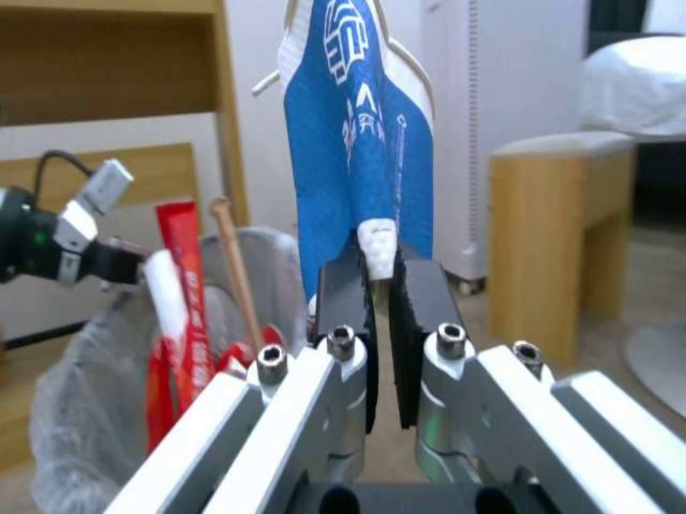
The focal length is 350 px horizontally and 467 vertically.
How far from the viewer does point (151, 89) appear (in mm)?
991

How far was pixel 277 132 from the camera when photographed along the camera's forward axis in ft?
4.962

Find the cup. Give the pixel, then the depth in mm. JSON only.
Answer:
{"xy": [357, 142], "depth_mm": 130}

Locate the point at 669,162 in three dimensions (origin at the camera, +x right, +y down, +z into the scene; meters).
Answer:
(1.596, -0.339, 1.669)

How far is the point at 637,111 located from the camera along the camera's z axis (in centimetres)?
176.1

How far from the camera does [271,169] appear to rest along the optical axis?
1529 mm

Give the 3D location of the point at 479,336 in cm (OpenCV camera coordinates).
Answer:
(41.3, 18.3, 104.1)

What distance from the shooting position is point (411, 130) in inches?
6.04

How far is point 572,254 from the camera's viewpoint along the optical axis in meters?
0.811

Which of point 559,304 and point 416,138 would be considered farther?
point 559,304

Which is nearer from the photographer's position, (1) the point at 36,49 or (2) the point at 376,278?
(2) the point at 376,278

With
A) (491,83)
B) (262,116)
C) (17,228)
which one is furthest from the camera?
(262,116)

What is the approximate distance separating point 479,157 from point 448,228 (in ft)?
0.796

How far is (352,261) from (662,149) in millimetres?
2256

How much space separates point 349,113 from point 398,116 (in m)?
0.028

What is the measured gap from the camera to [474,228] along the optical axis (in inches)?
48.85

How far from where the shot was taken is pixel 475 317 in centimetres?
115.0

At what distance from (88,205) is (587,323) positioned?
4.029 feet
